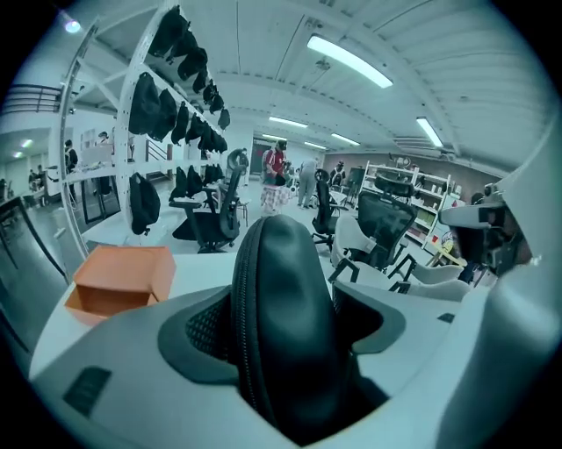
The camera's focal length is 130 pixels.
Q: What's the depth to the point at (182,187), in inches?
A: I'd estimate 29.3 inches.
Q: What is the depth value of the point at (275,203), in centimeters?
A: Looks like 231.8 centimeters.
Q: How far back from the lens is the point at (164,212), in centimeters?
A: I'd estimate 81.5 centimeters.
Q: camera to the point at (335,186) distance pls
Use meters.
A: 3.980 meters or so.
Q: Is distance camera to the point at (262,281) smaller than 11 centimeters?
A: yep
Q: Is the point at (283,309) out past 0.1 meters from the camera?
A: nope
